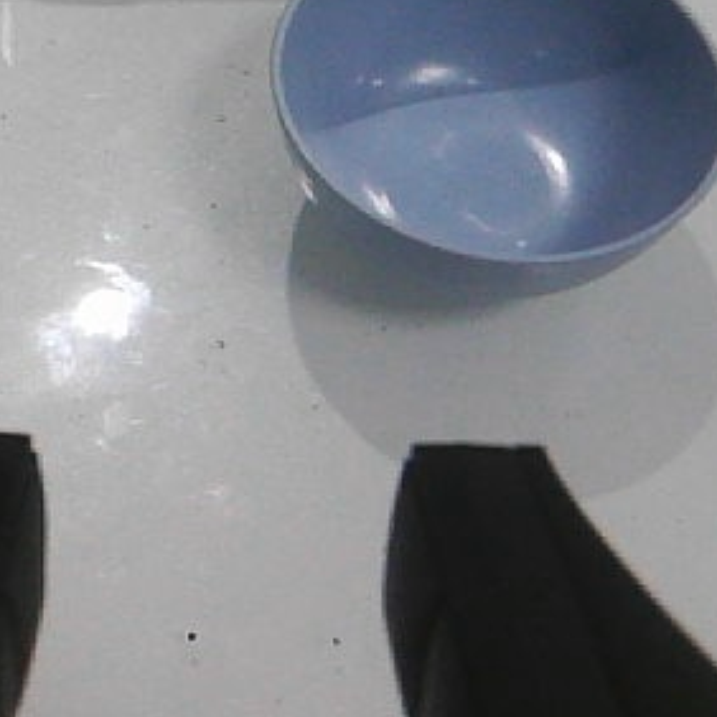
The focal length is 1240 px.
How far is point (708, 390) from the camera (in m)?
0.371
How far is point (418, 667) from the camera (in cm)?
9.9
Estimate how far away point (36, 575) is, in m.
0.111
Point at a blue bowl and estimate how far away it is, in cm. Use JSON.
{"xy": [497, 95], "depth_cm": 42.5}
